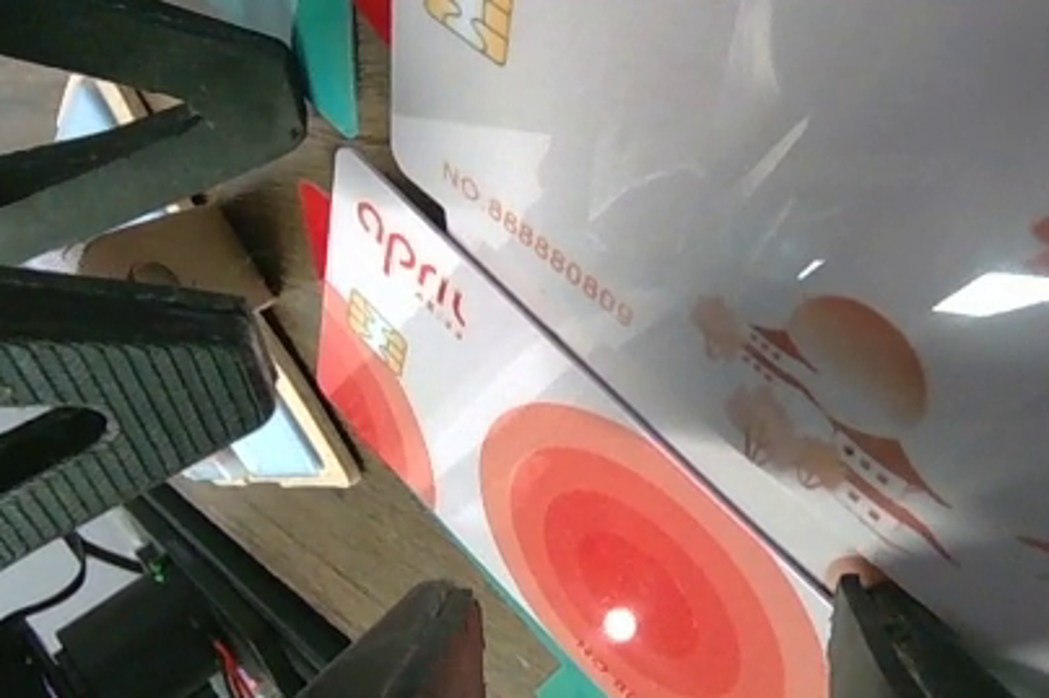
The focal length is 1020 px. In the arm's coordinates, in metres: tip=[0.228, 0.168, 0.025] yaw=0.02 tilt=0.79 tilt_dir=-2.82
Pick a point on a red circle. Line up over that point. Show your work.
Red circle: pixel (601, 522)
Spot straight below the gripper: (745, 561)
Error right in the picture ≈ -0.020 m
Error up in the picture ≈ -0.011 m, ignoring height (the point only appears above the landing spot because of the viewpoint)
Picture right, in the arm's axes = (cos(yaw), sin(yaw)) = (cos(0.02), sin(0.02)) = (1.000, 0.020)
Picture up, in the arm's axes = (-sin(yaw), cos(yaw)) = (-0.020, 1.000)
Move = error right * picture right + error up * picture up = -0.020 * (1.000, 0.020) + (-0.011) * (-0.020, 1.000) = (-0.020, -0.011) m
Target = tip + move = (0.228, 0.168) + (-0.020, -0.011) = (0.208, 0.157) m
Distance to move = sqrt((-0.020)^2 + (-0.011)^2) = 0.023 m
Already lined up (within 0.02 m)? 0.023 >= 0.02, so no
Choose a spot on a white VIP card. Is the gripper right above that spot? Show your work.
White VIP card: pixel (772, 118)
Spot straight below the gripper: (745, 561)
Error right in the picture ≈ -0.001 m
Error up in the picture ≈ 0.049 m
Picture right, in the arm's axes = (cos(yaw), sin(yaw)) = (cos(0.02), sin(0.02)) = (1.000, 0.020)
Picture up, in the arm's axes = (-sin(yaw), cos(yaw)) = (-0.020, 1.000)
Move = error right * picture right + error up * picture up = -0.001 * (1.000, 0.020) + 0.049 * (-0.020, 1.000) = (-0.002, 0.049) m
Target = tip + move = (0.228, 0.168) + (-0.002, 0.049) = (0.226, 0.217) m
Distance to move = sqrt((-0.002)^2 + 0.049^2) = 0.049 m
Lined up (within 0.02 m)? 0.049 >= 0.02, so no
